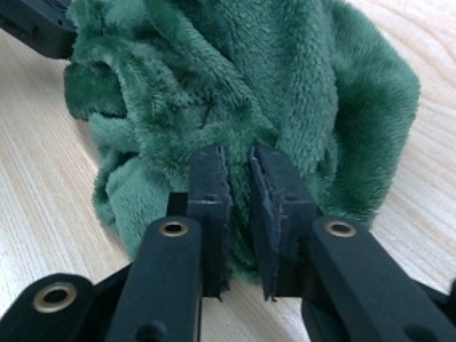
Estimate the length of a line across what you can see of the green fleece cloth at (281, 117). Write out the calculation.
Actual size ≈ 13.7 cm
Edges: (74, 117), (413, 117)
Apparent size = 413 - 74 = 339 px
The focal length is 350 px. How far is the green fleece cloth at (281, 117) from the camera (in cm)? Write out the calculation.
Depth = focal length * actual size / apparent size = 350 * 13.7 / 339 = 14.1 cm
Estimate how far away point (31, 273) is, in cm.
14.5
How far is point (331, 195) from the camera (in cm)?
11.5
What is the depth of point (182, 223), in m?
0.070
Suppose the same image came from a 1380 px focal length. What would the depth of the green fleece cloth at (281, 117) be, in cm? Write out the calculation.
Depth = focal length * actual size / apparent size = 1380 * 13.7 / 339 = 55.8 cm
